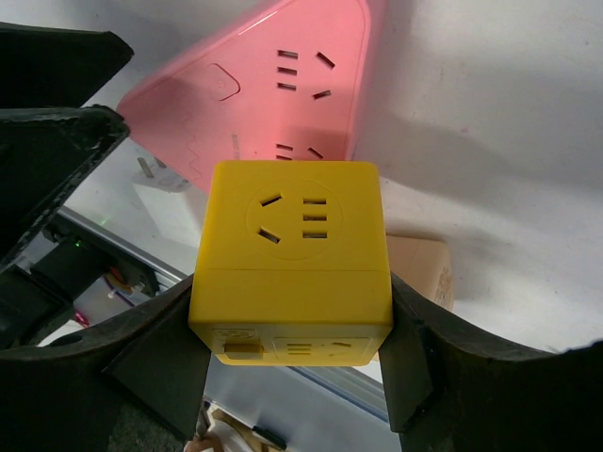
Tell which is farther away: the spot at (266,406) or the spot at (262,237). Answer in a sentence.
Of the pair the spot at (266,406) and the spot at (262,237), the one farther out is the spot at (266,406).
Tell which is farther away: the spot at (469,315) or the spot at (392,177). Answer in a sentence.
Of the pair the spot at (469,315) and the spot at (392,177), the one farther out is the spot at (469,315).
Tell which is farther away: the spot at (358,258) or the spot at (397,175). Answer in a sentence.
Of the pair the spot at (358,258) and the spot at (397,175), the one farther out is the spot at (397,175).
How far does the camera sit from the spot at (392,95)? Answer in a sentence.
In this image, the depth of the spot at (392,95) is roughly 16.1 centimeters.
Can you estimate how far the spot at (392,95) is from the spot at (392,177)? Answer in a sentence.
A string stretched from the spot at (392,177) to the spot at (392,95) would measure 4.4 centimeters.
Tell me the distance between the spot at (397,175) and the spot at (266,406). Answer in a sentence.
distance from the spot at (397,175) to the spot at (266,406) is roughly 59.2 centimeters
